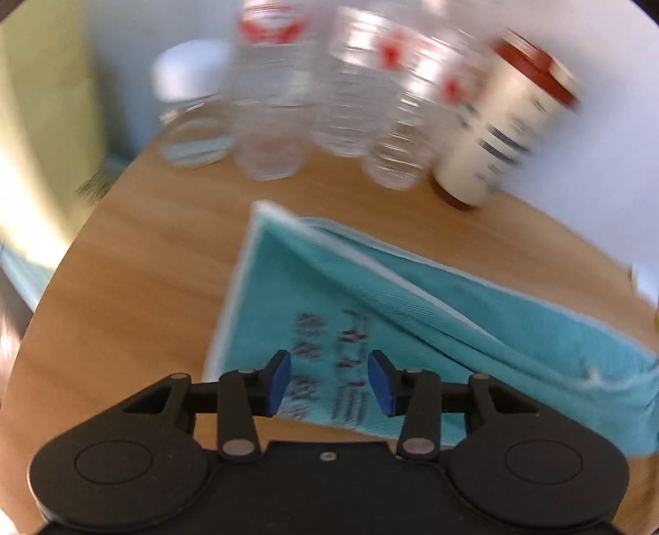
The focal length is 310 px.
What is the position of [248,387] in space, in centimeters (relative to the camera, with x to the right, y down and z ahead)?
(-2.6, 3.5, 9.2)

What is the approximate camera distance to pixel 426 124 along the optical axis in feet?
0.709

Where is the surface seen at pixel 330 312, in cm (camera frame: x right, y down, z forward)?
(0.1, 2.4, 20.3)

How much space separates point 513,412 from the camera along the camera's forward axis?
72 mm

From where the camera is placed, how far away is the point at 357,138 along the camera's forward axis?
268 millimetres

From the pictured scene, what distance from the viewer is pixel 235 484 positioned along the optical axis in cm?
4.6

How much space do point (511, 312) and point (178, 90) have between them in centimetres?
32.9

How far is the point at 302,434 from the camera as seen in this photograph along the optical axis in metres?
0.165

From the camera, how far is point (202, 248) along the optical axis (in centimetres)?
21.4

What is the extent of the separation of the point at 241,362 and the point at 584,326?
34.1 centimetres

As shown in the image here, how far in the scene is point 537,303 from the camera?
25.0 cm

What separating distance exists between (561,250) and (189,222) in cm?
41.3

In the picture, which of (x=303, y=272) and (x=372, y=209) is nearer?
(x=303, y=272)

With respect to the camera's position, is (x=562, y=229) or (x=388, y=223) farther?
(x=562, y=229)

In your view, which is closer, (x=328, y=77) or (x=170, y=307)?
(x=170, y=307)

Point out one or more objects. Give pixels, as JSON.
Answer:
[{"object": "water bottles", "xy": [330, 82]}]

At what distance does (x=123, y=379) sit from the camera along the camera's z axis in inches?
6.13

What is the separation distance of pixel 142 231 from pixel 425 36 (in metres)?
0.258
